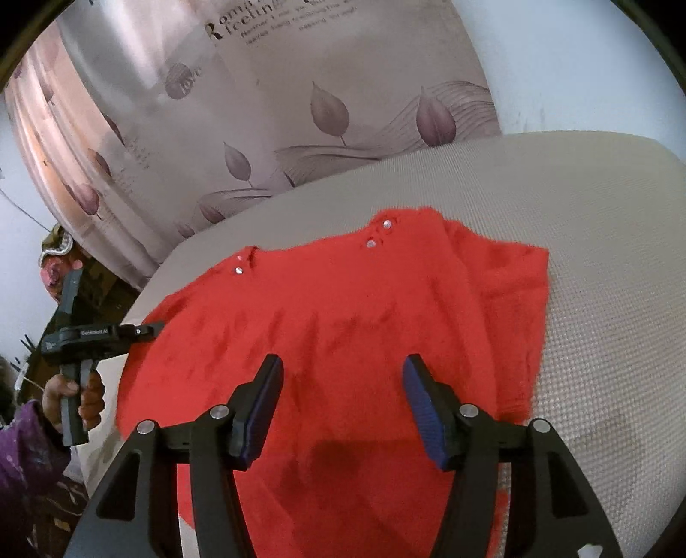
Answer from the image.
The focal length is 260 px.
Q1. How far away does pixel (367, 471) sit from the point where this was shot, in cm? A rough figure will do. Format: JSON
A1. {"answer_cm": 10}

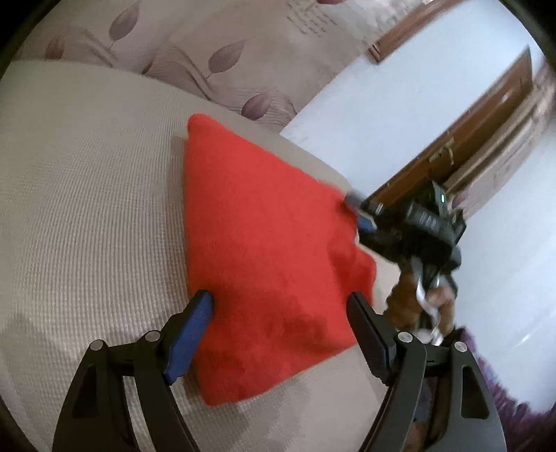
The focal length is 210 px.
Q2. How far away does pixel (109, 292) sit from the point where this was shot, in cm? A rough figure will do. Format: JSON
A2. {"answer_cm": 11}

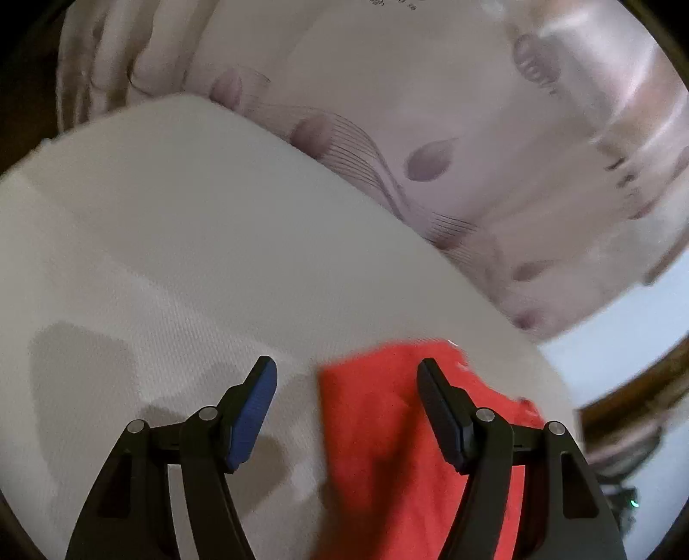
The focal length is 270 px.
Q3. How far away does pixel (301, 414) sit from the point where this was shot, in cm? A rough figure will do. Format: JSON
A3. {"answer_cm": 15}

